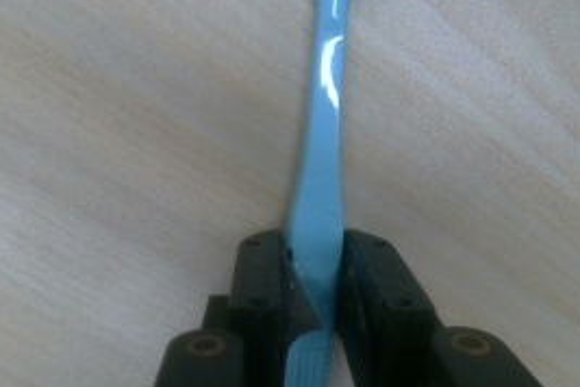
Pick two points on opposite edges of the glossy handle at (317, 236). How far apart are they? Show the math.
Real span: about 1.1 cm
Endpoints: (287, 234), (341, 239)
Span in pixels = sqrt((341 - 287)^2 + (239 - 234)^2) = 54 px
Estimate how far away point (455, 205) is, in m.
0.114
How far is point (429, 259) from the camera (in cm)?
11.9
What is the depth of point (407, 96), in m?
0.104
